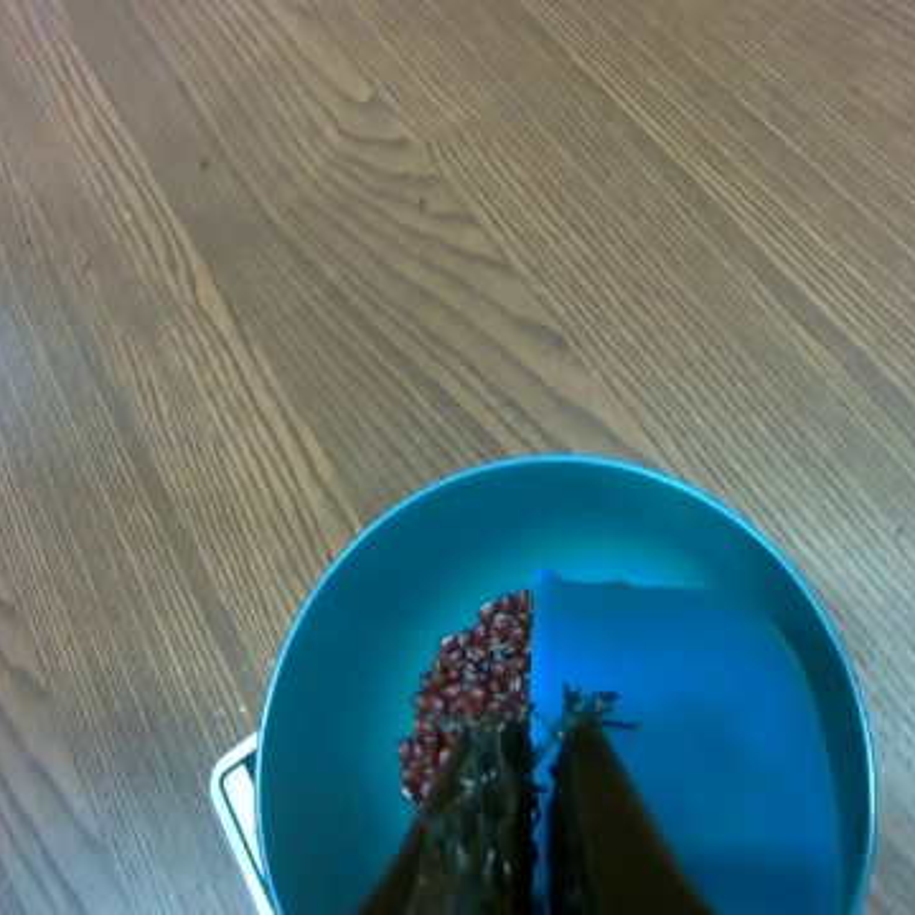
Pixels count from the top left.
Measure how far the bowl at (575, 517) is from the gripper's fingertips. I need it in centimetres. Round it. 17
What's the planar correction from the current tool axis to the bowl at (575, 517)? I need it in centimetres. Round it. 1 to the right / 6 down
